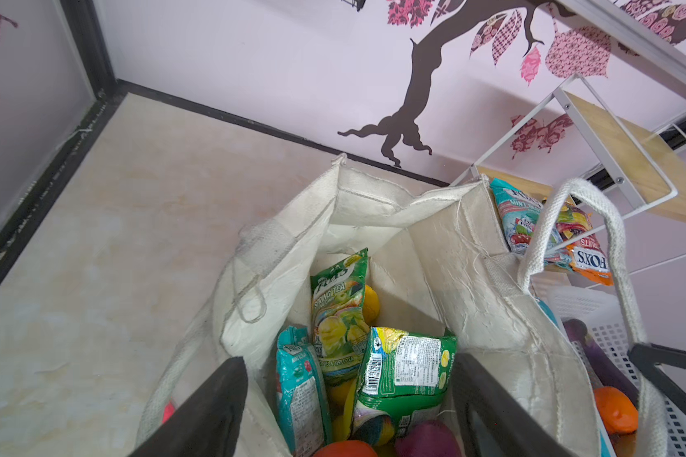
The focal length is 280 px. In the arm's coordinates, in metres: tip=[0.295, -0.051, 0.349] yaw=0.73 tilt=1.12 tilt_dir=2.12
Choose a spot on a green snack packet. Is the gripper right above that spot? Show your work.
Green snack packet: pixel (341, 328)
Going straight down, the gripper lands at: (251, 414)
Offset right in the image ~ 0.087 m
Offset up in the image ~ 0.083 m
Image right, in the arm's axes = (cos(yaw), sin(yaw)) = (cos(0.73), sin(0.73)) = (0.745, 0.667)
Image up, in the arm's axes = (-sin(yaw), cos(yaw)) = (-0.667, 0.745)
Move = offset right * image right + offset up * image up = 0.087 * (0.745, 0.667) + 0.083 * (-0.667, 0.745) = (0.009, 0.120) m
Goal = tip + move = (0.295, -0.051) + (0.009, 0.120) = (0.304, 0.069) m
Distance to move = sqrt(0.009**2 + 0.120**2) = 0.120 m
Lined up (within 0.02 m)? 0.120 >= 0.02, so no
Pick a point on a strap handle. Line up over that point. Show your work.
Strap handle: pixel (648, 406)
Going straight down, the gripper lands at: (251, 414)
Offset right in the image ~ 0.293 m
Offset up in the image ~ -0.002 m
Image right, in the arm's axes = (cos(yaw), sin(yaw)) = (cos(0.73), sin(0.73)) = (0.745, 0.667)
Image up, in the arm's axes = (-sin(yaw), cos(yaw)) = (-0.667, 0.745)
Move = offset right * image right + offset up * image up = 0.293 * (0.745, 0.667) + (-0.002) * (-0.667, 0.745) = (0.220, 0.194) m
Goal = tip + move = (0.295, -0.051) + (0.220, 0.194) = (0.515, 0.143) m
Distance to move = sqrt(0.220**2 + 0.194**2) = 0.293 m
Lined up before the move (within 0.02 m)? 0.293 >= 0.02, so no
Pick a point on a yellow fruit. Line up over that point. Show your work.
Yellow fruit: pixel (371, 306)
Going straight down, the gripper lands at: (251, 414)
Offset right in the image ~ 0.162 m
Offset up in the image ~ 0.138 m
Image right, in the arm's axes = (cos(yaw), sin(yaw)) = (cos(0.73), sin(0.73)) = (0.745, 0.667)
Image up, in the arm's axes = (-sin(yaw), cos(yaw)) = (-0.667, 0.745)
Move = offset right * image right + offset up * image up = 0.162 * (0.745, 0.667) + 0.138 * (-0.667, 0.745) = (0.029, 0.211) m
Goal = tip + move = (0.295, -0.051) + (0.029, 0.211) = (0.324, 0.160) m
Distance to move = sqrt(0.029**2 + 0.211**2) = 0.213 m
Lined up before the move (within 0.02 m)? 0.213 >= 0.02, so no
